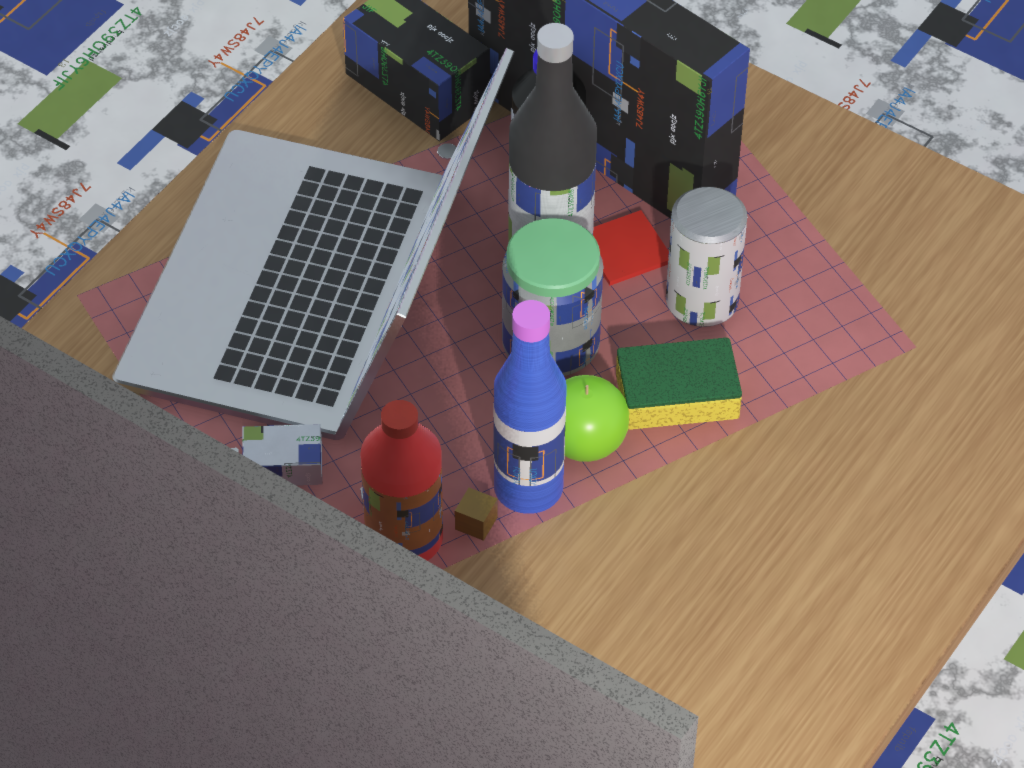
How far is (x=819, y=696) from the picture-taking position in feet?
7.98

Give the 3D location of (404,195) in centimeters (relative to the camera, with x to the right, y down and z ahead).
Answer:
(-9.9, -17.4, 275.1)

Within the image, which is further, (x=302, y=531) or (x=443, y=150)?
(x=443, y=150)

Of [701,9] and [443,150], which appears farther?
[701,9]

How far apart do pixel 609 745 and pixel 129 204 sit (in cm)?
201.7

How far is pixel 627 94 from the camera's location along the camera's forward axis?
2.68 m

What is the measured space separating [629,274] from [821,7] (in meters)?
1.39

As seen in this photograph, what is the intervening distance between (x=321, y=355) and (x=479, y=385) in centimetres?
14.2

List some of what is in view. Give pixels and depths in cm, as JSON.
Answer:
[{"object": "can", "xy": [705, 256], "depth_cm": 259.2}, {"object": "box", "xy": [286, 451], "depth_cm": 254.6}]

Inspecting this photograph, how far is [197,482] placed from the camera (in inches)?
77.61

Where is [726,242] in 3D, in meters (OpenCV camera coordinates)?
(0.186, -0.123, 2.581)

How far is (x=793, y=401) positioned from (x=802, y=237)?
19.3 cm

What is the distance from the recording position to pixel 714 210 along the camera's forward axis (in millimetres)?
2596

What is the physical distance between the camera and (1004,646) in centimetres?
336.1

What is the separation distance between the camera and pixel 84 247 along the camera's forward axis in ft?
12.21

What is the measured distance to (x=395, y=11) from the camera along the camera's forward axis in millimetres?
2811

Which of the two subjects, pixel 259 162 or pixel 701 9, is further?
pixel 701 9

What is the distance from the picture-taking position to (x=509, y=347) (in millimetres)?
2628
